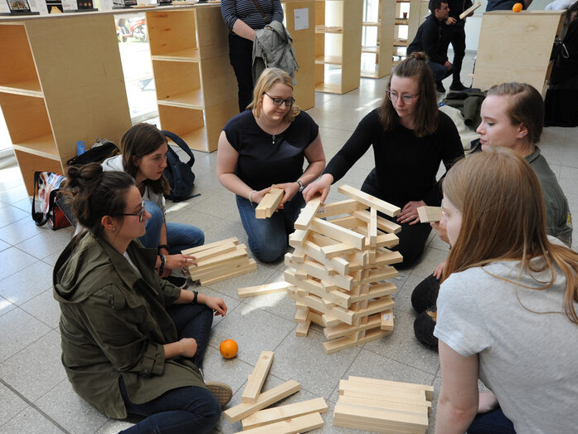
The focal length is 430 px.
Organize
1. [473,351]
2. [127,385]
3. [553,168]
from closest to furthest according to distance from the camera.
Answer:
[473,351]
[127,385]
[553,168]

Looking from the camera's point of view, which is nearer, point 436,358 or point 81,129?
point 436,358

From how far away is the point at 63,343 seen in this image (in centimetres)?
171

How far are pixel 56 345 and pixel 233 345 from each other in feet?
3.13

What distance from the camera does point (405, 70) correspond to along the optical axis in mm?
2395

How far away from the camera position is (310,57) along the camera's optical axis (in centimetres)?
623

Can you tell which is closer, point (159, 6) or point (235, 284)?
point (235, 284)

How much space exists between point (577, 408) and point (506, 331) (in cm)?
28

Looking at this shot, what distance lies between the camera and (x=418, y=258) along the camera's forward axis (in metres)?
2.96

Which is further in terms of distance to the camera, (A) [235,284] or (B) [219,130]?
(B) [219,130]

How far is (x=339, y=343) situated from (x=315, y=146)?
4.56ft

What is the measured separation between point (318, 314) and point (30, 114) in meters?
3.30

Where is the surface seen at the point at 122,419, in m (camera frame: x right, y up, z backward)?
(-0.70, -0.85, -1.79)

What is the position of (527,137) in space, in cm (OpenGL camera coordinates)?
(107, 36, -195)

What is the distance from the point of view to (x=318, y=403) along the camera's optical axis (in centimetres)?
188

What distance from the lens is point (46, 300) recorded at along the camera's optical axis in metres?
2.61

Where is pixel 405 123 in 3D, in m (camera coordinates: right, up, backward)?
(0.72, 0.58, -2.67)

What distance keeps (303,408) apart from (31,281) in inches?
79.3

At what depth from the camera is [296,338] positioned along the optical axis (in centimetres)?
230

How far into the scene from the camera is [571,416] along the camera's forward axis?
1.11 meters

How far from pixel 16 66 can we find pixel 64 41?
0.69m

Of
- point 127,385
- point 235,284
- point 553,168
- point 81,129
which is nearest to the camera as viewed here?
point 127,385

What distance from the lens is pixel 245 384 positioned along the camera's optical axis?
2020mm
